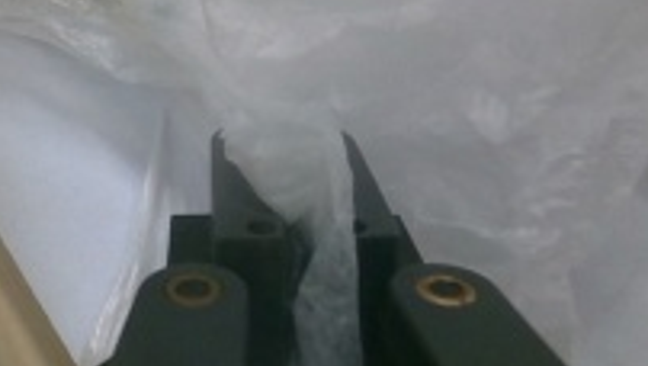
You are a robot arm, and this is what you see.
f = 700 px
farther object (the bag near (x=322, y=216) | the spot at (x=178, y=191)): The spot at (x=178, y=191).
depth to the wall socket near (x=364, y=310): No wall socket in this image.
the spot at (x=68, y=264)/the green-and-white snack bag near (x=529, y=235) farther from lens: Not found.
